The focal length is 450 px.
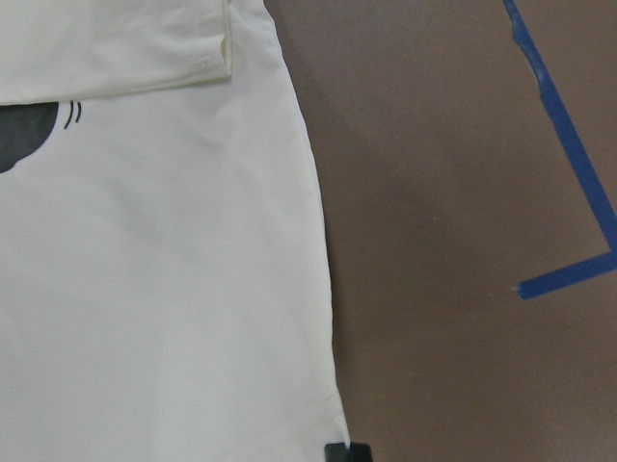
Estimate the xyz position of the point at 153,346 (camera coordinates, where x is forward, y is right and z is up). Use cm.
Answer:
(28.7, -10.0, -7.5)

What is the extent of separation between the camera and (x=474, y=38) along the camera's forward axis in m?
0.273

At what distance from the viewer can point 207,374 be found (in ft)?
0.901

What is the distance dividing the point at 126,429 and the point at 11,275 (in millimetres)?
136

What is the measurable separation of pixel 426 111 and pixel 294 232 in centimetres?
11.0

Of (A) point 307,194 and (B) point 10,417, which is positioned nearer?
(A) point 307,194

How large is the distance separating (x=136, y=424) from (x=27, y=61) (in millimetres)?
275

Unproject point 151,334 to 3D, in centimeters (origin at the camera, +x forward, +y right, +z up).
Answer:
(28.9, -10.2, -6.8)

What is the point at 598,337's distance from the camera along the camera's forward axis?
24.0 centimetres

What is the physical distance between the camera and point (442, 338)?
0.256m

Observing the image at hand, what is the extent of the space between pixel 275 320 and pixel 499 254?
136 mm

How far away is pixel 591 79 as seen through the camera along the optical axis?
10.10 inches

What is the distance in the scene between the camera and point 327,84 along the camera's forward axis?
0.288 m

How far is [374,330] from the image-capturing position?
0.865ft

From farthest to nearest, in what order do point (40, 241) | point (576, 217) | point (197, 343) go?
point (40, 241) → point (197, 343) → point (576, 217)

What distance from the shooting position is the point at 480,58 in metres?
0.272

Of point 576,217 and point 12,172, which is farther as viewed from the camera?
point 12,172

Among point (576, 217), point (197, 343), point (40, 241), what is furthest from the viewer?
point (40, 241)

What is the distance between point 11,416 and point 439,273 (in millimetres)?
295

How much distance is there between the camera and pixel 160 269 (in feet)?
0.963

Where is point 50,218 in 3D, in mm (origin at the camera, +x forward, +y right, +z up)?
(312, -181, 8)

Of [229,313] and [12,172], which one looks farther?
[12,172]

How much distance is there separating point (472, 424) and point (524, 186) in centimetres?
13.8
